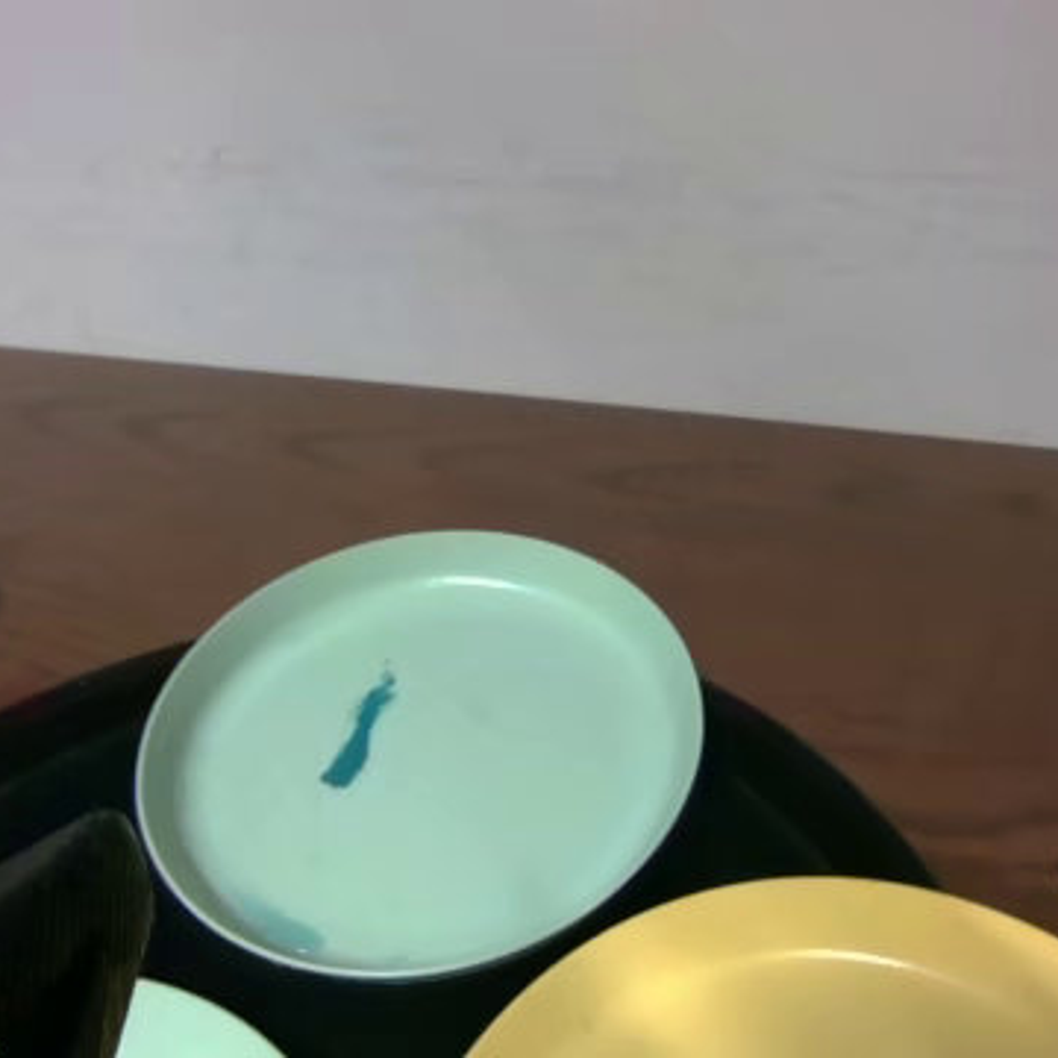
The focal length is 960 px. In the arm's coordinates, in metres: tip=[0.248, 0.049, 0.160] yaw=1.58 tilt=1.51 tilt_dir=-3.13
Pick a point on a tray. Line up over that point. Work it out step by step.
Tray: at (30, 768)
Spot straight below the gripper: below the image
Gap right in the image ~ -0.196 m
Gap up in the image ~ 0.183 m
Image right, in the arm's axes = (cos(yaw), sin(yaw)) = (cos(1.58), sin(1.58)) = (-0.009, 1.000)
Image up, in the arm's axes = (-sin(yaw), cos(yaw)) = (-1.000, -0.009)
Move = gap right * image right + gap up * image up = -0.196 * (-0.009, 1.000) + 0.183 * (-1.000, -0.009) = (-0.181, -0.198) m
New position = tip + move = (0.248, 0.049) + (-0.181, -0.198) = (0.067, -0.149) m
Distance to move = sqrt((-0.181)**2 + (-0.198)**2) = 0.268 m
Lined up before the move (within 0.02 m)? 0.268 >= 0.02, so no
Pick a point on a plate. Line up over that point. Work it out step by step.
Plate: at (424, 739)
Spot straight below the gripper: below the image
Gap right in the image ~ -0.058 m
Gap up in the image ~ 0.193 m
Image right, in the arm's axes = (cos(yaw), sin(yaw)) = (cos(1.58), sin(1.58)) = (-0.009, 1.000)
Image up, in the arm's axes = (-sin(yaw), cos(yaw)) = (-1.000, -0.009)
Move = gap right * image right + gap up * image up = -0.058 * (-0.009, 1.000) + 0.193 * (-1.000, -0.009) = (-0.192, -0.060) m
New position = tip + move = (0.248, 0.049) + (-0.192, -0.060) = (0.056, -0.011) m
Distance to move = sqrt((-0.192)**2 + (-0.060)**2) = 0.201 m
Lined up before the move (within 0.02 m)? 0.201 >= 0.02, so no
